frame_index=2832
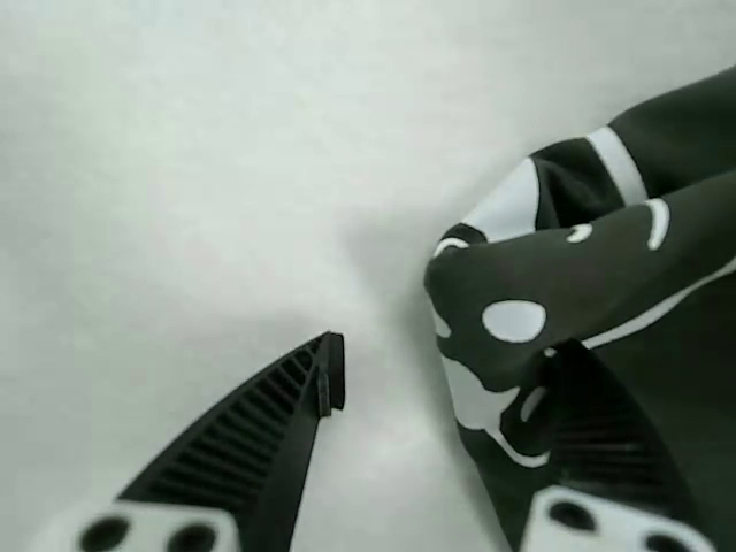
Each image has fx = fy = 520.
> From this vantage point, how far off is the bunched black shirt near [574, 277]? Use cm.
10.6 centimeters.
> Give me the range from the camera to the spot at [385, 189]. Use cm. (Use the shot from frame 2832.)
13.2 centimeters.
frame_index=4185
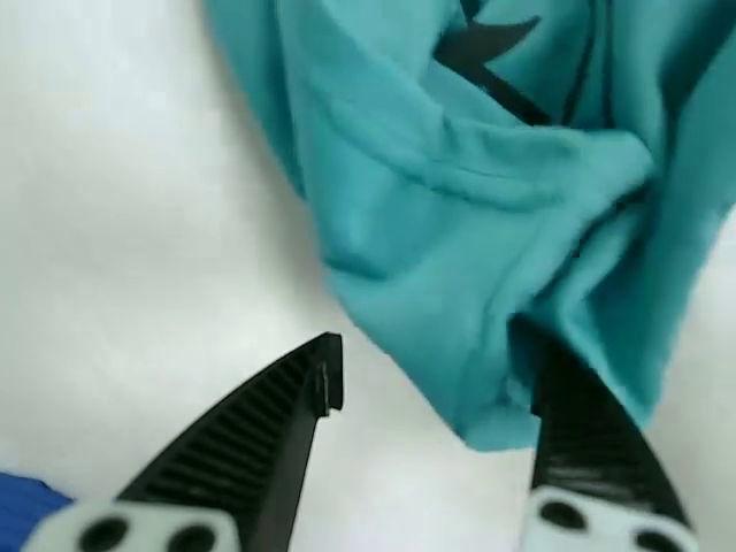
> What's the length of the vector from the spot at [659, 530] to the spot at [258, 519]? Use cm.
5.7 centimeters.
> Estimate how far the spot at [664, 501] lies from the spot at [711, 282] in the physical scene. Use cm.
14.8 centimeters.
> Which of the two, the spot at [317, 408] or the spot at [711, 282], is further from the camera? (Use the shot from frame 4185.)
The spot at [711, 282].
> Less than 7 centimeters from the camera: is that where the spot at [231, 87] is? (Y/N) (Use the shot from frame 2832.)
N.
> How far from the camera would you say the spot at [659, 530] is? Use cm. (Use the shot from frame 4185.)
7.2 centimeters.
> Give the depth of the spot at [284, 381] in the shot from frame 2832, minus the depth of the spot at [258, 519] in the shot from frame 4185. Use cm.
3.2 centimeters.
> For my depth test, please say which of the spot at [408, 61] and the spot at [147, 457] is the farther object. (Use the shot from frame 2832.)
The spot at [147, 457].
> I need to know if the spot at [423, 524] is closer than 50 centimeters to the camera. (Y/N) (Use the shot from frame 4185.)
Y.
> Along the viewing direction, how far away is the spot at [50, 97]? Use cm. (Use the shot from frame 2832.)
13.3 centimeters.
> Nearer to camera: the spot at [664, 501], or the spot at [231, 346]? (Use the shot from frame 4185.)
The spot at [664, 501].
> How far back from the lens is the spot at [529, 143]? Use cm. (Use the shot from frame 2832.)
13.0 centimeters.
